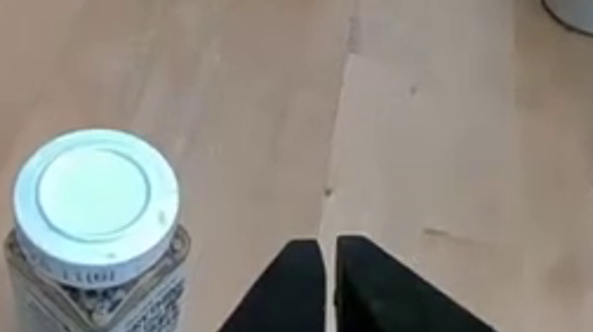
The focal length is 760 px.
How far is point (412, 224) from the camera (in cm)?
34.4
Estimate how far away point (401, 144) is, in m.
0.37
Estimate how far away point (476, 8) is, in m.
0.45
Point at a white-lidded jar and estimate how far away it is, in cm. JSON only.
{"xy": [97, 241], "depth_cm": 19.7}
